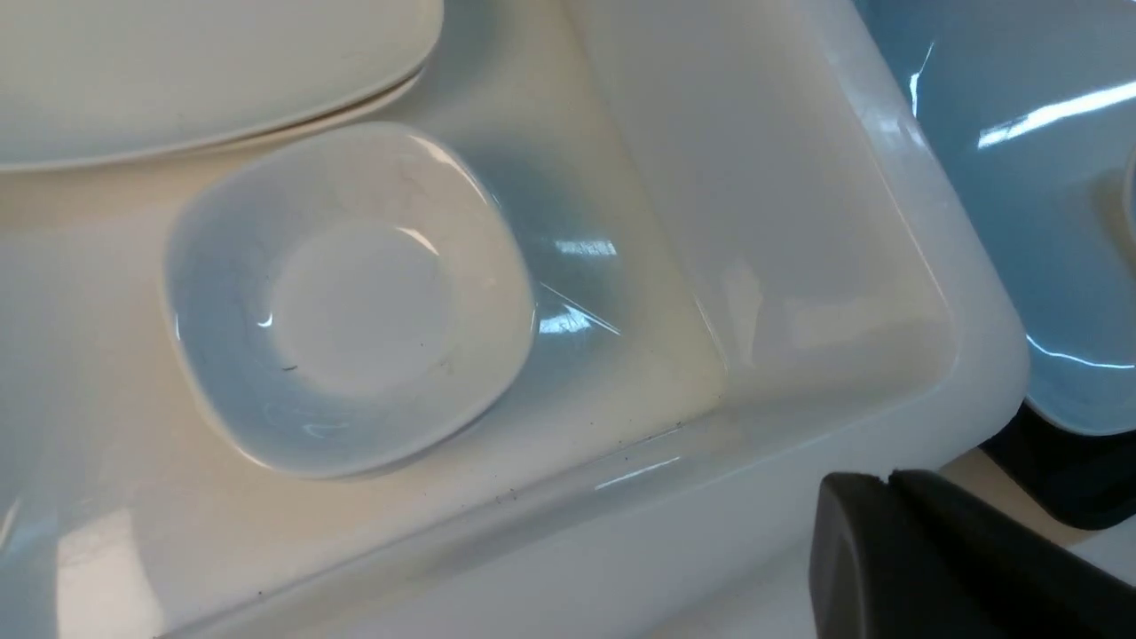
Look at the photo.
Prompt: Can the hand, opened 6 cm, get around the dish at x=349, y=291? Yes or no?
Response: No

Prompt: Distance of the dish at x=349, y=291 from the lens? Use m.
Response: About 0.316 m

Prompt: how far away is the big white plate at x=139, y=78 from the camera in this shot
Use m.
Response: About 0.340 m

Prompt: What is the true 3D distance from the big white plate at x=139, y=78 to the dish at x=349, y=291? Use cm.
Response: About 13.4 cm

